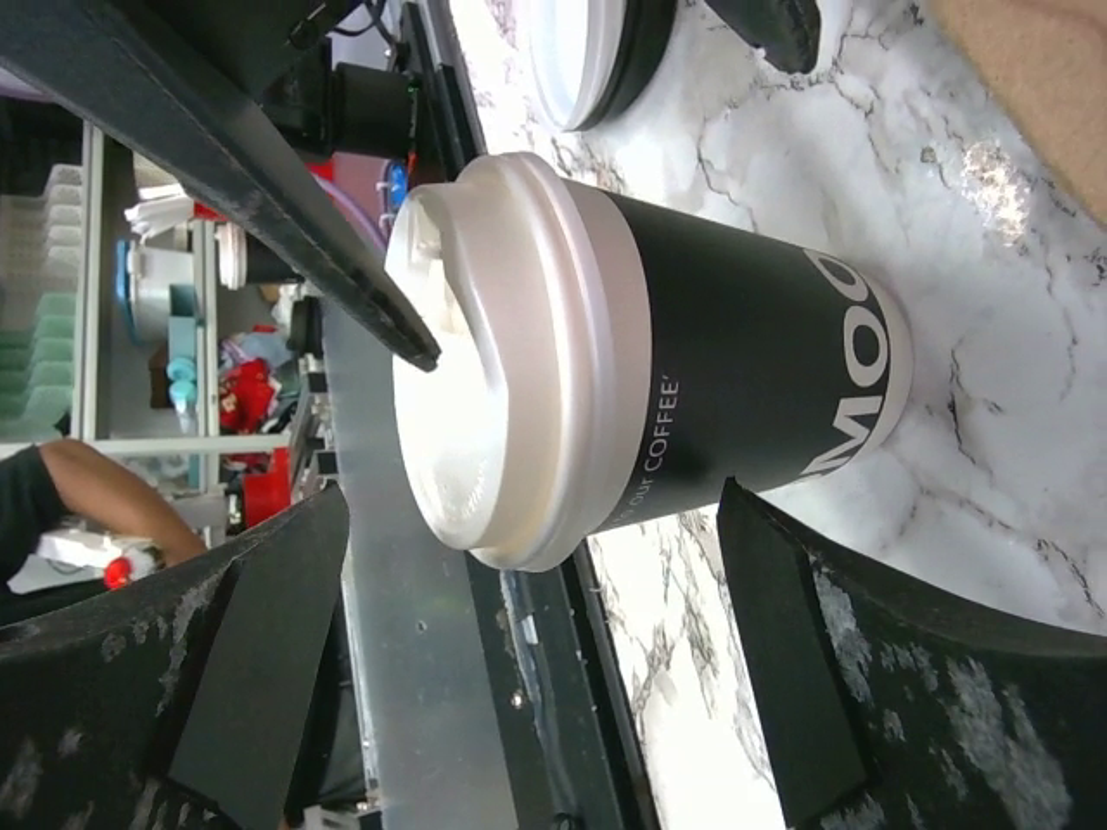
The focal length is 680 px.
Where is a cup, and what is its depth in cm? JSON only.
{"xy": [644, 353], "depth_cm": 12.6}
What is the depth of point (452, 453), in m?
0.14
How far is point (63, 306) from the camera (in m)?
2.04
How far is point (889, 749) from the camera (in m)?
0.07
